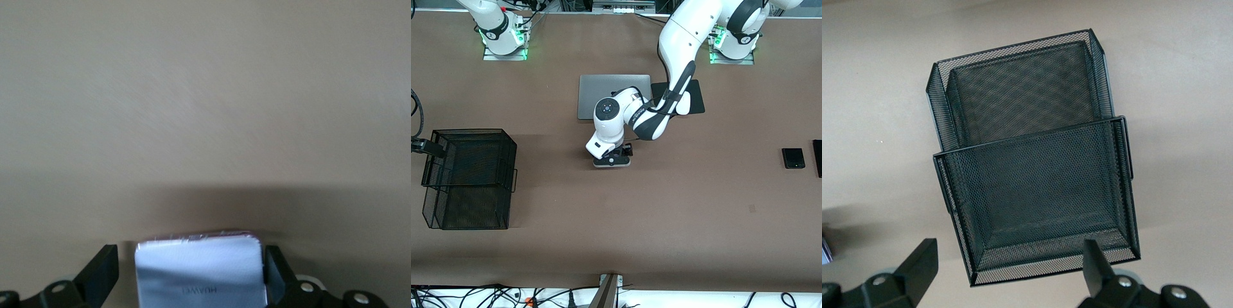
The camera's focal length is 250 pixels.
lateral/vertical alignment correction for the lilac phone at (199, 273)
(Unit: mm) Answer: 6 mm right and 1 mm down
